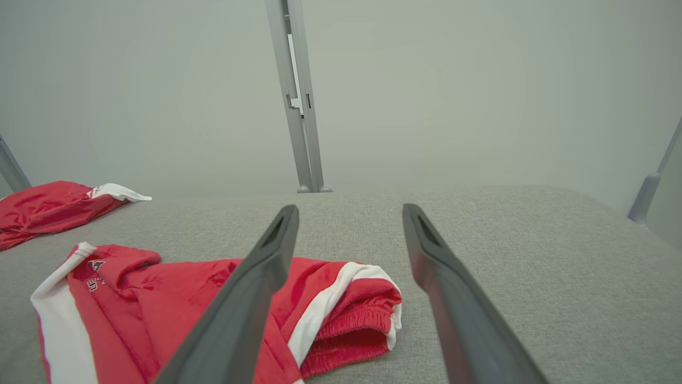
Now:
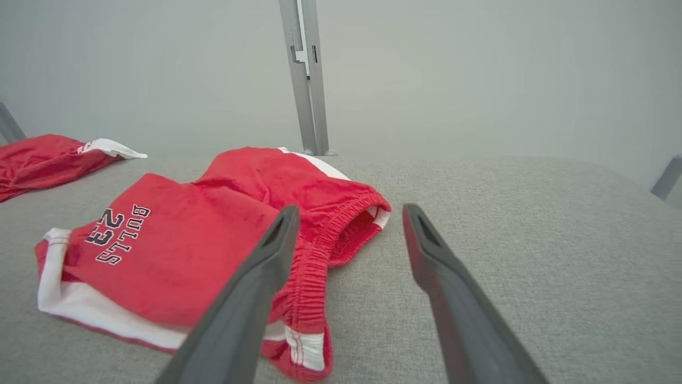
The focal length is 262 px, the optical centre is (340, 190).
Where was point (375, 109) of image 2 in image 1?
[365, 146]
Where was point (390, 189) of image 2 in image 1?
[382, 221]
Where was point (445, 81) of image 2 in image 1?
[427, 119]
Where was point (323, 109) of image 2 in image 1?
[317, 148]
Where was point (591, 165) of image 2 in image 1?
[562, 190]
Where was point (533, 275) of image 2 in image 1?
[510, 293]
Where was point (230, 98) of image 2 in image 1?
[230, 141]
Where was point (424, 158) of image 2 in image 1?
[411, 191]
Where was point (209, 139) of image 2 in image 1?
[209, 179]
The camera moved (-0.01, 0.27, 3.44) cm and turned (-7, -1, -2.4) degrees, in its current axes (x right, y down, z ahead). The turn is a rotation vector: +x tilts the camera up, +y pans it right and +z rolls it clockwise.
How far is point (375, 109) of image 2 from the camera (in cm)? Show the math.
Same point in image 1: (365, 146)
Lens distortion: small
With the camera's turn undone = (365, 146) rotated by (7, 1, 2.4) degrees = (373, 113)
Shift in y = 113 - 109 = 4 px, too small to triangulate
Depth by eye ≈ 65.6 cm
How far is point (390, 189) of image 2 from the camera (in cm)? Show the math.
Same point in image 1: (382, 221)
Lens distortion: small
With the camera's turn undone = (382, 221) rotated by (7, 1, 2.4) degrees = (386, 191)
Shift in x = 386 - 390 = -4 px, too small to triangulate
Depth by eye ≈ 32.3 cm
